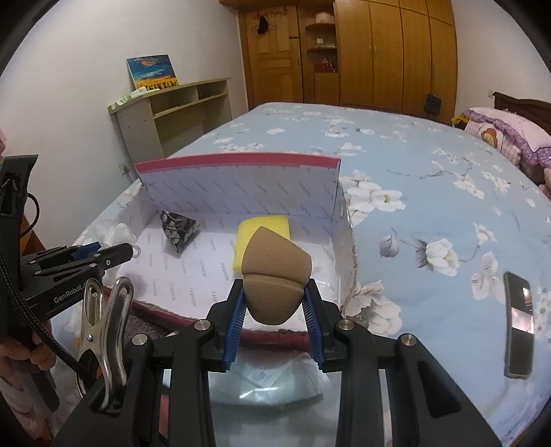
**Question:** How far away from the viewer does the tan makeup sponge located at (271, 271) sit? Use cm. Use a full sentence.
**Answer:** Looking through the camera, the tan makeup sponge located at (271, 271) is about 10.8 centimeters away.

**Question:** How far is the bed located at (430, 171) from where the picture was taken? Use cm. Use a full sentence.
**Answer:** The bed located at (430, 171) has a depth from the camera of 38.6 centimeters.

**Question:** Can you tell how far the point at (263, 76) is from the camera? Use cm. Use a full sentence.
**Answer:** From the viewpoint of this photo, the point at (263, 76) is 265.8 centimeters away.

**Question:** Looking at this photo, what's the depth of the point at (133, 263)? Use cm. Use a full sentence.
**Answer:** The photo places the point at (133, 263) at a depth of 23.2 centimeters.

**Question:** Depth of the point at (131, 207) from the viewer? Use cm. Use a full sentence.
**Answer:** The range from the camera to the point at (131, 207) is 24.8 centimeters.

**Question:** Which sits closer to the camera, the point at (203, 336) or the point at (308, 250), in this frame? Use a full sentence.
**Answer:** When the point at (203, 336) and the point at (308, 250) are compared by distance to the camera, the closer is the point at (203, 336).

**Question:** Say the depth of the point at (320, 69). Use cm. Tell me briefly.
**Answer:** The depth at the point at (320, 69) is 219.5 centimeters.

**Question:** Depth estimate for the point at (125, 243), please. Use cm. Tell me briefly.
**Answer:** The depth at the point at (125, 243) is 17.1 centimeters.

